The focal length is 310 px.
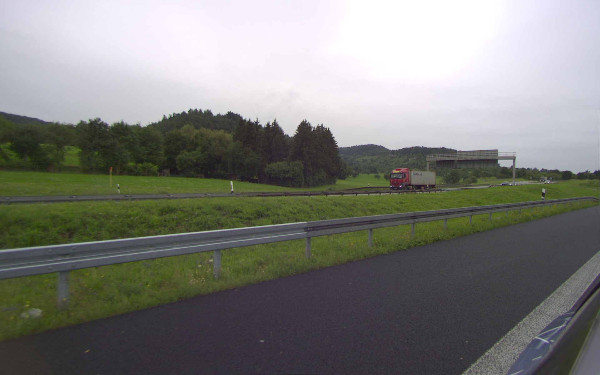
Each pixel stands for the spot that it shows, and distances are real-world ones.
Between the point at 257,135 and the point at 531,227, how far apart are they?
70.1 meters

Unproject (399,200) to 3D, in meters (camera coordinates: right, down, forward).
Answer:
(5.55, 0.87, 16.57)

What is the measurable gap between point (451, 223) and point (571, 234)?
134 inches

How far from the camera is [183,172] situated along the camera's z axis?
76.3 metres

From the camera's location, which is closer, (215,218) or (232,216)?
(215,218)

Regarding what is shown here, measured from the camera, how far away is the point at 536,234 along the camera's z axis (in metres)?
9.55

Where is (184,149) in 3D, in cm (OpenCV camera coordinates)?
(-2783, -814, 7715)

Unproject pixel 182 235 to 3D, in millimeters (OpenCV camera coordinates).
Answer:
(-2830, 1245, 7774)

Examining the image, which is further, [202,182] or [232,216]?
[202,182]

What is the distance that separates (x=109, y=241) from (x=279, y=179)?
224 ft

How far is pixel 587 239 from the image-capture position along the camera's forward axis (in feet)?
29.0

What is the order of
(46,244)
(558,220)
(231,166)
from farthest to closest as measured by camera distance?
(231,166) → (558,220) → (46,244)

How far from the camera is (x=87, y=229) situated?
692 centimetres

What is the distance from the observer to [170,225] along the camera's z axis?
26.4 ft

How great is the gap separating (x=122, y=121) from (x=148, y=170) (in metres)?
11.5

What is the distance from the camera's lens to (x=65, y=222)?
6.98 metres

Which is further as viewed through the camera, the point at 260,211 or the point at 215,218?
the point at 260,211

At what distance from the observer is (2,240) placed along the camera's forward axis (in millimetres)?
5963

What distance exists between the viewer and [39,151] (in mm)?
48292

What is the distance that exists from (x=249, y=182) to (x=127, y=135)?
26533 mm

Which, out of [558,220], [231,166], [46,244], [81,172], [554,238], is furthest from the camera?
[231,166]

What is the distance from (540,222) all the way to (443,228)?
6.69 m

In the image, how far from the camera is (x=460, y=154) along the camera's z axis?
78771mm
